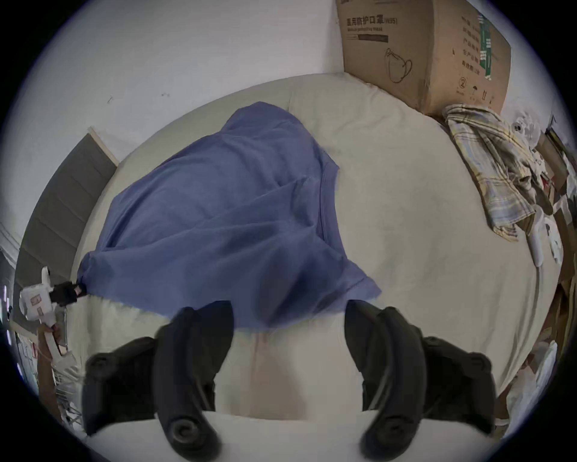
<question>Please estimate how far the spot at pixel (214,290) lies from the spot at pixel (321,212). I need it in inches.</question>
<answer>~6.1 inches</answer>
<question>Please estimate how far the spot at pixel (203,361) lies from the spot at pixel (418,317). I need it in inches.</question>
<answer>~6.7 inches</answer>
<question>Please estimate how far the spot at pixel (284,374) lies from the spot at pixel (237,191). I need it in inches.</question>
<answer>~8.7 inches</answer>
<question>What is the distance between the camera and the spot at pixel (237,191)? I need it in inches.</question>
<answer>Somewhere near 8.9 inches.</answer>
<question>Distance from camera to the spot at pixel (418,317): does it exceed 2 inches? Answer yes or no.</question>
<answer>yes</answer>
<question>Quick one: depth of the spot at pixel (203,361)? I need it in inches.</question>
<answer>2.5 inches from the camera.</answer>
